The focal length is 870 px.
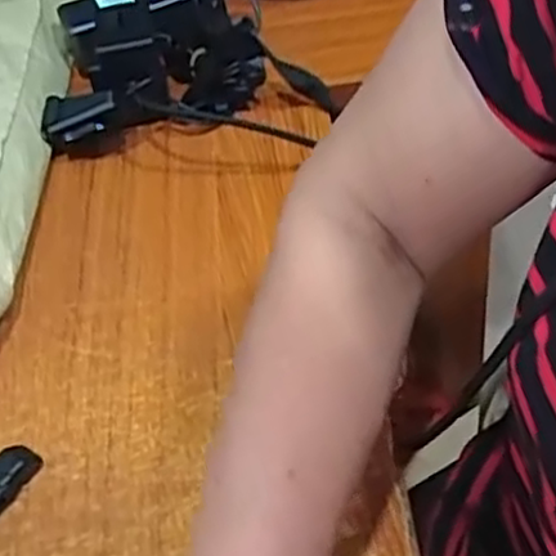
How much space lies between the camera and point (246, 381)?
14.35 inches

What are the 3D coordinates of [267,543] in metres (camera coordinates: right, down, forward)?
(-0.004, 0.099, 0.330)

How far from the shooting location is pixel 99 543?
454mm

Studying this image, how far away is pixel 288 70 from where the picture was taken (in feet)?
2.168

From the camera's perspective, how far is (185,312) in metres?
0.554

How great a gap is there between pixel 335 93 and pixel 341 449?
1.297 feet

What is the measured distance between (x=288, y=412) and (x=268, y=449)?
0.053 feet

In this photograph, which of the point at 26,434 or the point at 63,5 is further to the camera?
the point at 63,5

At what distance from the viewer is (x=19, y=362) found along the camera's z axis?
0.545 m

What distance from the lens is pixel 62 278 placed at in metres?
0.585

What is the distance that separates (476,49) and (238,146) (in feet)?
1.235

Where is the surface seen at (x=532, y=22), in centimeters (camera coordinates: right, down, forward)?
(8.1, -8.1, 27.0)

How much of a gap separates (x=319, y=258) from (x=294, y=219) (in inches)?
0.88

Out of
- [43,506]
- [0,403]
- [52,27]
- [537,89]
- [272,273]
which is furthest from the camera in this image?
[52,27]

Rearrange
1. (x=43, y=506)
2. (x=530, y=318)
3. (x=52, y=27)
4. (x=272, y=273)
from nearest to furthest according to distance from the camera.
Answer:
1. (x=530, y=318)
2. (x=272, y=273)
3. (x=43, y=506)
4. (x=52, y=27)

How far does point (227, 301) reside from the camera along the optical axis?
1.805 ft

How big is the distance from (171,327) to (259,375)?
0.199 m

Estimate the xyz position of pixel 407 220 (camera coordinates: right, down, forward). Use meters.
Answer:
(0.052, -0.023, 0.347)

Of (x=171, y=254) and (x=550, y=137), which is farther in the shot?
(x=171, y=254)

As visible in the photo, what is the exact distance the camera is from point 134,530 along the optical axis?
1.498 ft

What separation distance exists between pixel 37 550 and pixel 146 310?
0.160 metres

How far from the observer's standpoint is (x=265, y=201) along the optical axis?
0.611 metres

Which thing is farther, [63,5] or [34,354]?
[63,5]
